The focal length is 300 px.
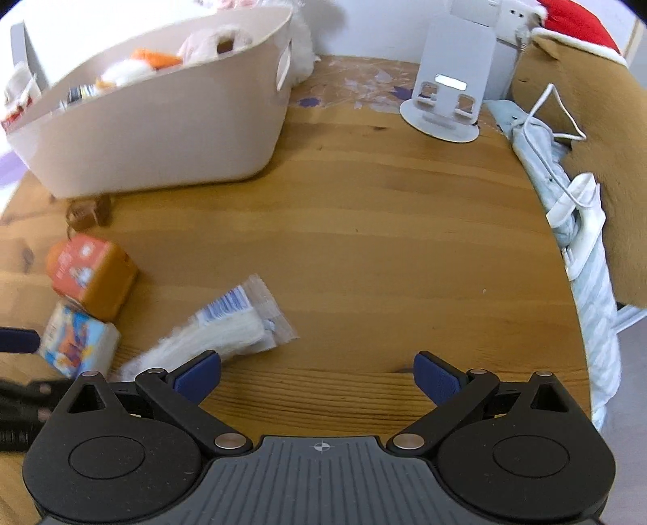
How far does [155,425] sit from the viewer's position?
2.27 inches

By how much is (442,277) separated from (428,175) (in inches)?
3.94

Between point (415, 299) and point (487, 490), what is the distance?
151mm

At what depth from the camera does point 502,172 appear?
0.24 metres

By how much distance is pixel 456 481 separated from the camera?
0.141 ft

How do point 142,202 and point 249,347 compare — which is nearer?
point 249,347

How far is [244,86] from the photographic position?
0.15 metres

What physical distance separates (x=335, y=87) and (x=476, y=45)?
178 millimetres

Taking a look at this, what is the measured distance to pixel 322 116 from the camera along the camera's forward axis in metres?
0.28

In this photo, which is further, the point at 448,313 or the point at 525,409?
the point at 448,313

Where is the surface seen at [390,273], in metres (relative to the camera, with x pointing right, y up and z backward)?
(0.046, 0.005, -0.194)

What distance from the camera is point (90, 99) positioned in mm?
124

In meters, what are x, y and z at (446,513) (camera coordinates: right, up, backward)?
(0.021, -0.039, -0.036)

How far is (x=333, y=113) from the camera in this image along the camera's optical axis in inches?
11.09

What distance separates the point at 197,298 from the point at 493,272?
0.20 metres

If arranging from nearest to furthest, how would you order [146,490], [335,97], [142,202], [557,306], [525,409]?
[146,490]
[525,409]
[557,306]
[142,202]
[335,97]

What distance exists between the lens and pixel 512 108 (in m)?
0.32

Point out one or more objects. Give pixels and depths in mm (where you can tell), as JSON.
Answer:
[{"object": "white cable", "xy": [566, 189]}, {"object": "cotton packet", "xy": [226, 328], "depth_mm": 154}, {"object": "white phone stand", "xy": [449, 93], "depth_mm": 220}, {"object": "bottle", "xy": [91, 275], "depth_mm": 151}]
